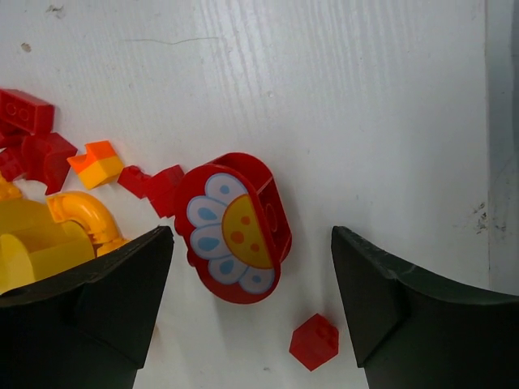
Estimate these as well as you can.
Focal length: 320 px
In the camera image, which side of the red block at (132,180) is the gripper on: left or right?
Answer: right
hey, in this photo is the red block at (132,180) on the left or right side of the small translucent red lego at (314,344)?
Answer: left
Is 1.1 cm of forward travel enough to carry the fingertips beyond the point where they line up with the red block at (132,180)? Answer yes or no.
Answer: no
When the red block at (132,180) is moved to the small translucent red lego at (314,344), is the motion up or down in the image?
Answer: down
